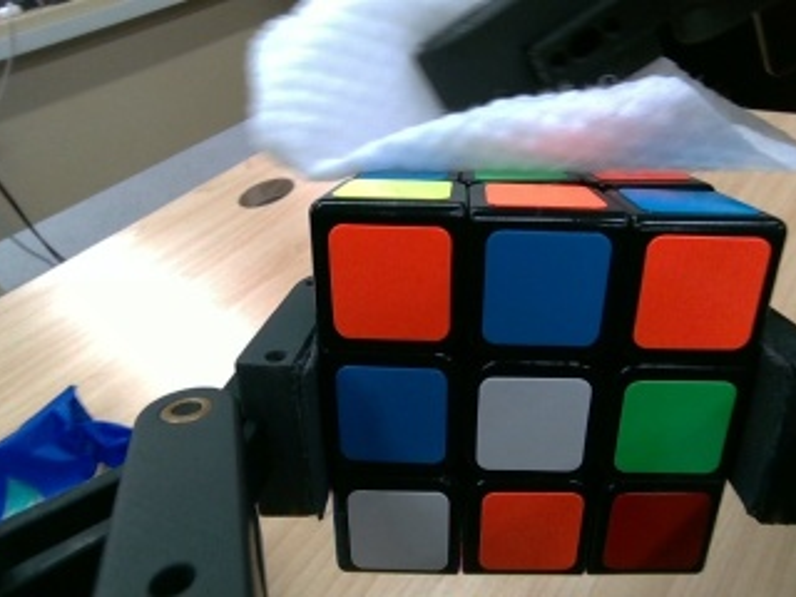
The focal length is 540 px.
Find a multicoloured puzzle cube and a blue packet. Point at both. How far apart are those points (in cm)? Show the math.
Multicoloured puzzle cube: pixel (543, 299), depth: about 7.3 cm
Blue packet: pixel (48, 456), depth: about 23.0 cm
Gap in the image plane: about 19.9 cm
Depth gap = 23.0 - 7.3 = 15.7 cm
Straight-line distance = sqrt(gap in the image plane^2 + depth gap^2) = sqrt(19.9^2 + 15.7^2) = 25.3 cm
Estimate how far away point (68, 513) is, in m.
0.064
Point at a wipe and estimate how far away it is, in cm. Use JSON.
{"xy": [603, 128], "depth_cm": 10.0}
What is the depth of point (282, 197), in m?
0.452
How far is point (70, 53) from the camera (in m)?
1.274
